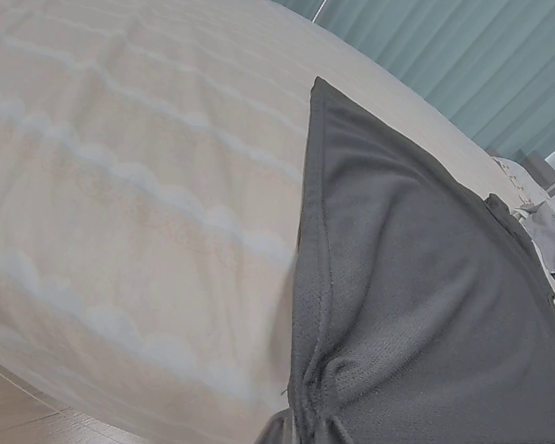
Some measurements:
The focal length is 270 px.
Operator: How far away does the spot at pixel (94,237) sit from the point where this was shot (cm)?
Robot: 11.8cm
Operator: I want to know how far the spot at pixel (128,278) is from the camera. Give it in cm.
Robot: 11.5cm
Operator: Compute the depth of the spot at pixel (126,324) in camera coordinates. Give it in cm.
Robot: 10.8cm
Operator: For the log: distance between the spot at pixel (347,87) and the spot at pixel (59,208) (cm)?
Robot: 48.0cm
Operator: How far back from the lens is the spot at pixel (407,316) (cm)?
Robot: 16.6cm
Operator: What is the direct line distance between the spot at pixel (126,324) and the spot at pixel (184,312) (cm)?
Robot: 2.7cm
